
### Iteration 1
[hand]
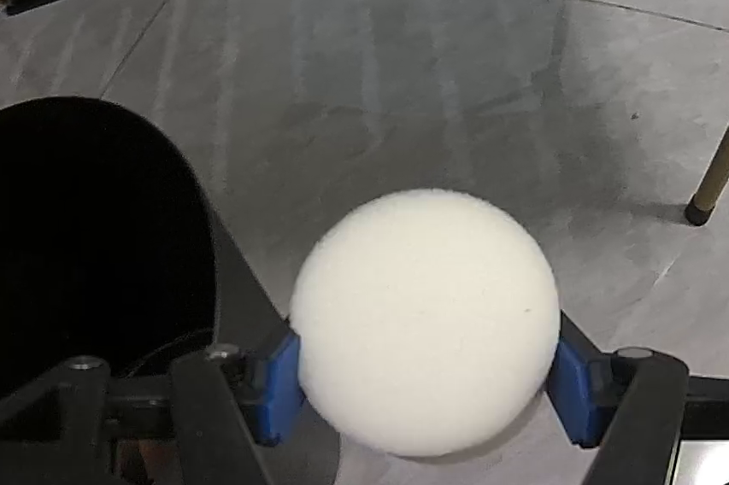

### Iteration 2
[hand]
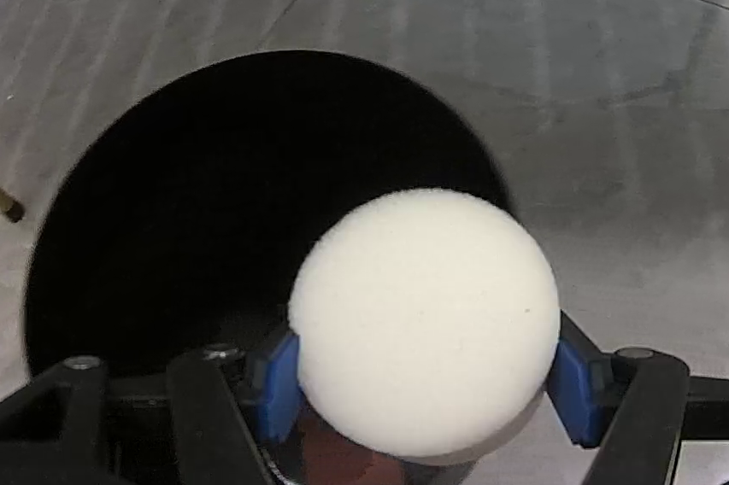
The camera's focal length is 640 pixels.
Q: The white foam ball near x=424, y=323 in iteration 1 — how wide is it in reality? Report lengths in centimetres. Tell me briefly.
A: 4.9 centimetres wide.
